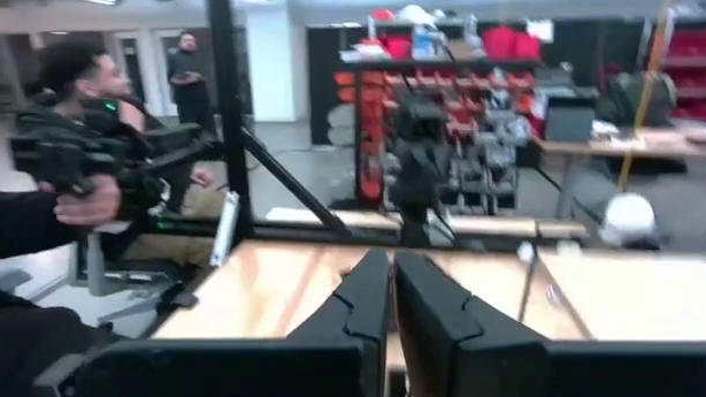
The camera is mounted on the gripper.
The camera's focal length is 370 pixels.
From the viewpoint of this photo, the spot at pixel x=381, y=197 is 268.5 cm away.
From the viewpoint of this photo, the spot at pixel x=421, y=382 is 7.8 cm away.
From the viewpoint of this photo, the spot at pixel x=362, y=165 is 266.9 cm away.
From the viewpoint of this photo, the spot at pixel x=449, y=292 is 7.5 cm away.
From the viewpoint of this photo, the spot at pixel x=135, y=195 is 79.1 cm away.
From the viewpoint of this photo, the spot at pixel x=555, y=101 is 194.6 cm away.
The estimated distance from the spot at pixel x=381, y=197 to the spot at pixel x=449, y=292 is 261.6 cm.
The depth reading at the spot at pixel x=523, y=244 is 71.3 cm.
